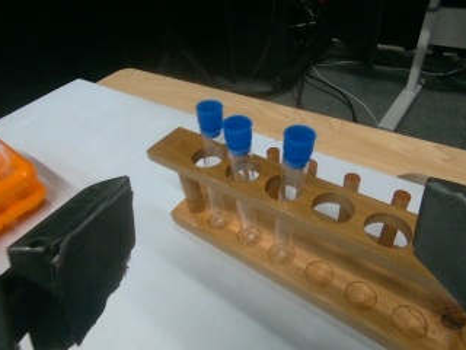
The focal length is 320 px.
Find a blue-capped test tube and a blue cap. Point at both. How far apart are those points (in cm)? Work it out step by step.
Blue-capped test tube: pixel (238, 123), depth ≈ 17.3 cm
Blue cap: pixel (300, 134), depth ≈ 16.0 cm
Difference across the image ≈ 3.3 cm
Depth difference = 17.3 - 16.0 = 1.3 cm
Straight-line distance = √(difference across the image² + depth difference²) = √(3.3² + 1.3²) = 3.5 cm
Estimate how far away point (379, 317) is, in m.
0.20
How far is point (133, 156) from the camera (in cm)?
36.9
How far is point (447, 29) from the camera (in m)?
1.32
